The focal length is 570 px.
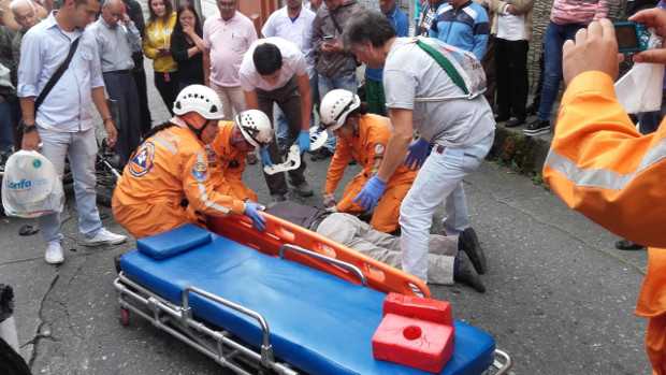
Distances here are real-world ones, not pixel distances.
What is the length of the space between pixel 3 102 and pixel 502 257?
16.7 feet

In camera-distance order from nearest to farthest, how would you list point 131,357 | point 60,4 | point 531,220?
point 131,357 → point 60,4 → point 531,220

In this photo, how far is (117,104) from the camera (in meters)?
5.85

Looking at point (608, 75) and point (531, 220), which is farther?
point (531, 220)

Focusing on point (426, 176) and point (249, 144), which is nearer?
point (426, 176)

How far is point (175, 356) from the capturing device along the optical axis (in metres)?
3.30

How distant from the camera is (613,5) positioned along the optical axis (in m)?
6.01

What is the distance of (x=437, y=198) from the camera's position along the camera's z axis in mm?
3416

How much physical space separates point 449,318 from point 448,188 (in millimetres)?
1163

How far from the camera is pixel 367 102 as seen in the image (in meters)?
6.45

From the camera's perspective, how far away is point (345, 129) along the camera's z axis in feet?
14.7

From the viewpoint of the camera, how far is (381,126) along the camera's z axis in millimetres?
4484

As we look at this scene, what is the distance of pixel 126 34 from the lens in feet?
20.1

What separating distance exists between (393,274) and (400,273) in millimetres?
43

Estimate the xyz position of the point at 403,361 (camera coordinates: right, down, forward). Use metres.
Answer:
(0.28, 0.70, 2.29)

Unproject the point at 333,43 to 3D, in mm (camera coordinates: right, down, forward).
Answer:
(6, -1530, 6090)

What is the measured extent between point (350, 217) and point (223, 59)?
115 inches

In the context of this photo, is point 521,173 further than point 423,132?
Yes

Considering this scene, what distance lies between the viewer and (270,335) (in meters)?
2.60

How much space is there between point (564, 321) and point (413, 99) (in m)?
1.65

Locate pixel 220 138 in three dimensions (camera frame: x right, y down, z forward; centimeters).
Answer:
(-90, -40, 462)

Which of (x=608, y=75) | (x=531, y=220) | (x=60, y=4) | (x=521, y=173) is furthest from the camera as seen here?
(x=521, y=173)

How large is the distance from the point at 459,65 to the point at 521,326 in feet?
5.30
